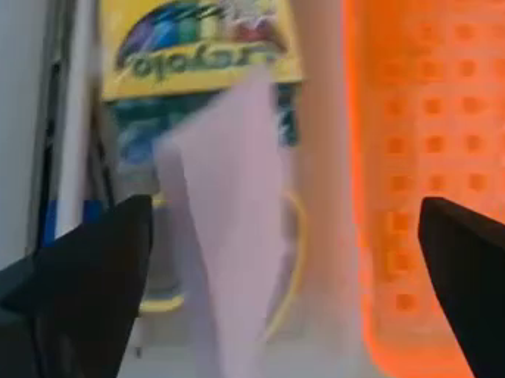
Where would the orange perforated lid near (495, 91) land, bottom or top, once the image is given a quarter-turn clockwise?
Bottom

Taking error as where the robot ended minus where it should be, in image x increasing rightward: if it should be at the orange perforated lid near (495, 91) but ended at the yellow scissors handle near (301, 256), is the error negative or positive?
Negative

